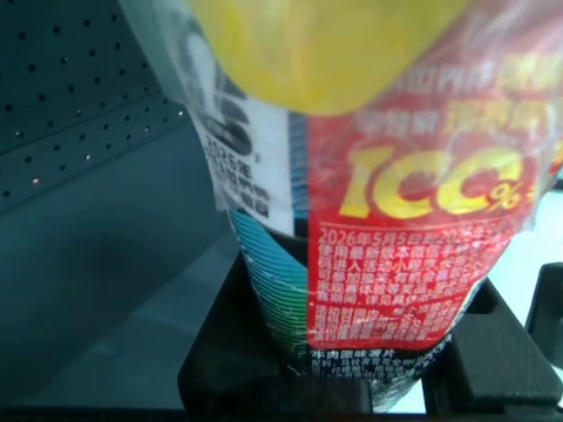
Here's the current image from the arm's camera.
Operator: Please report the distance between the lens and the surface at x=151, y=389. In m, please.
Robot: Roughly 0.252 meters
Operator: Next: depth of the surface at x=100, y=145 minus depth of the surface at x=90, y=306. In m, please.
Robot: Roughly 0.077 meters
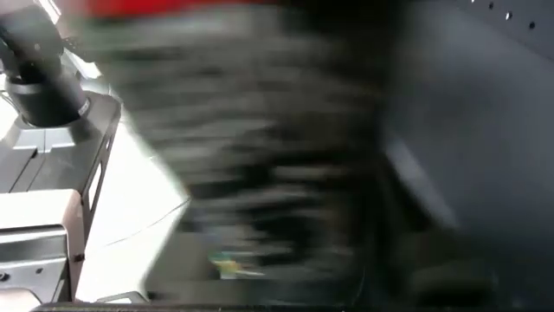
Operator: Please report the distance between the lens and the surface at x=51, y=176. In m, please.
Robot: Roughly 0.355 meters
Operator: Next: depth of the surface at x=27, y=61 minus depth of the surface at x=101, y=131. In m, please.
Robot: Roughly -0.074 meters
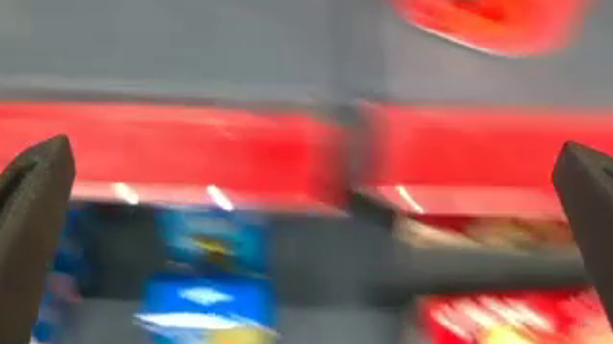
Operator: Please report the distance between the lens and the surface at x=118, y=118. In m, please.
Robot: Roughly 0.241 meters
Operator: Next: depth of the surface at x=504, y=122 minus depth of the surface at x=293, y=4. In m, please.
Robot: Roughly -0.040 meters
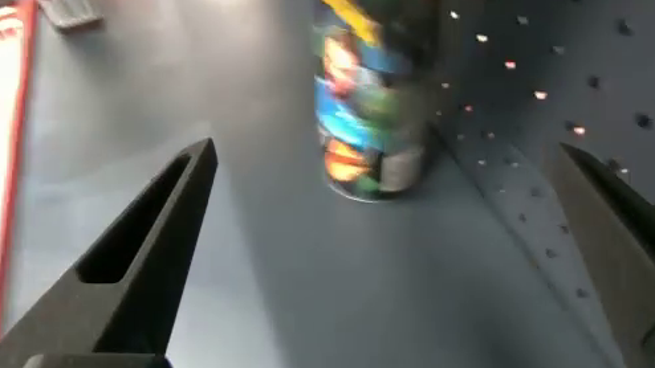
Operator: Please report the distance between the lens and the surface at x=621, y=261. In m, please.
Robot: Roughly 0.087 meters
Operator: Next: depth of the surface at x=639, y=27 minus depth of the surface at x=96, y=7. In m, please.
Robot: Roughly -0.270 meters
